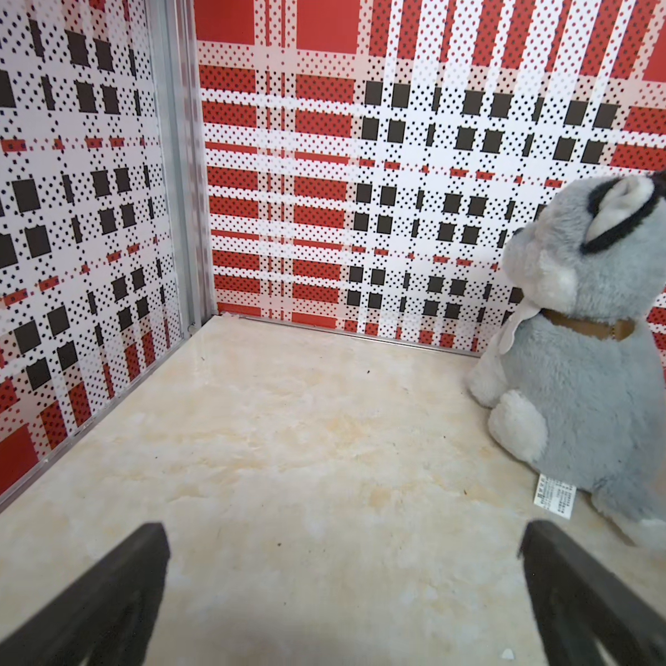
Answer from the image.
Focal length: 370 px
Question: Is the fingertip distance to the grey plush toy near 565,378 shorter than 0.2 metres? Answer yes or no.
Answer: No

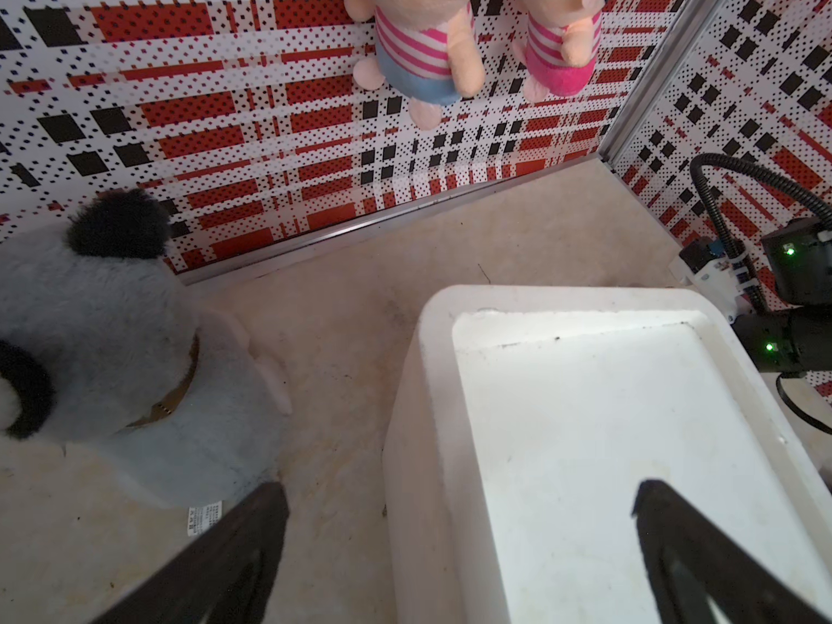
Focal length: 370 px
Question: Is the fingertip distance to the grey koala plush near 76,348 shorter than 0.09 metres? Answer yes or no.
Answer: No

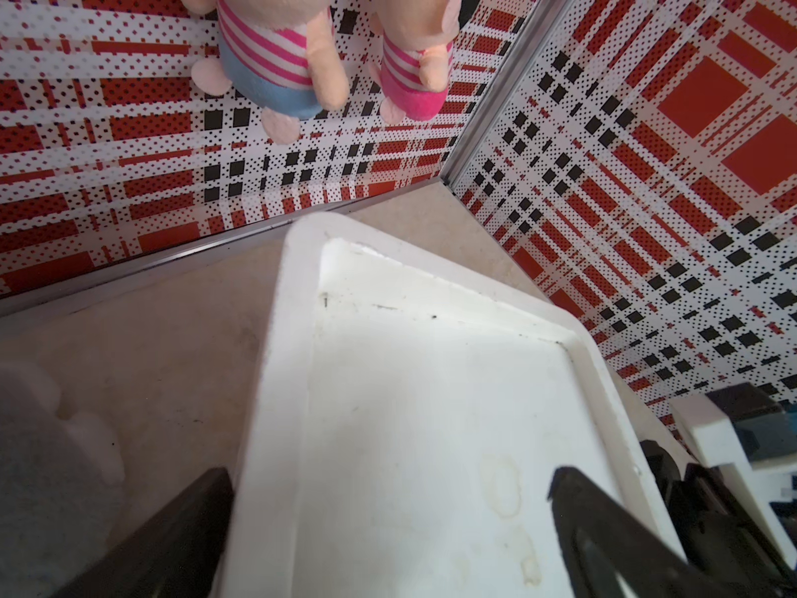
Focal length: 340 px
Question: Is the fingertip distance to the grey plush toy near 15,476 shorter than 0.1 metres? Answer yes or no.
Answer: No

